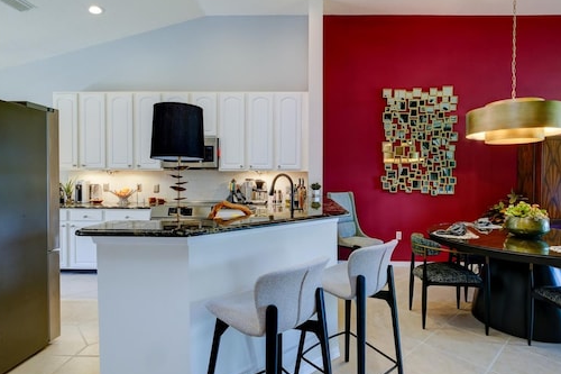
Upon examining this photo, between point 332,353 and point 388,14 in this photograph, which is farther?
point 388,14

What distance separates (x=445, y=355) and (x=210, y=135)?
3637mm

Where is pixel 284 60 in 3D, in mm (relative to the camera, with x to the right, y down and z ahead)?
(69, -1879, 4654)

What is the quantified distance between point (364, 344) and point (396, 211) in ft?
10.5

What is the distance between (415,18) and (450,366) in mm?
4284

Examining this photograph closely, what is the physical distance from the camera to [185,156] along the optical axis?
5.51 feet

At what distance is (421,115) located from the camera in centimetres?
435

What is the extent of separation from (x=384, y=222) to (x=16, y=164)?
4062 millimetres

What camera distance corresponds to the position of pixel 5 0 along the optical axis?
3.55m

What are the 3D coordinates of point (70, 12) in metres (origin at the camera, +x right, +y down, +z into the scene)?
(-2.58, -2.15, 3.99)

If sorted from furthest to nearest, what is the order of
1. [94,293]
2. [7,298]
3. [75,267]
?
[75,267]
[94,293]
[7,298]

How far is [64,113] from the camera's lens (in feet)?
14.6

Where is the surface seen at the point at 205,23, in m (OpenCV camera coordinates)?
(-1.10, -2.45, 4.73)

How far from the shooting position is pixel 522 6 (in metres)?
4.03

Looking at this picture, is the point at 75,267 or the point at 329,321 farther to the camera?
the point at 75,267

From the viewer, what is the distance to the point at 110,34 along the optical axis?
461cm

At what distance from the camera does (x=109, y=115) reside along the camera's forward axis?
4.46 m

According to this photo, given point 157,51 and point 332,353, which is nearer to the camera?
point 332,353

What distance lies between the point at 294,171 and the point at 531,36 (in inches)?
151

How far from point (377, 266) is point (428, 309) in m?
1.86

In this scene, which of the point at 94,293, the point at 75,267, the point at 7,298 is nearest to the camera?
the point at 7,298

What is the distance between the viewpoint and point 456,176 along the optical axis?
172 inches

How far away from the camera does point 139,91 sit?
185 inches
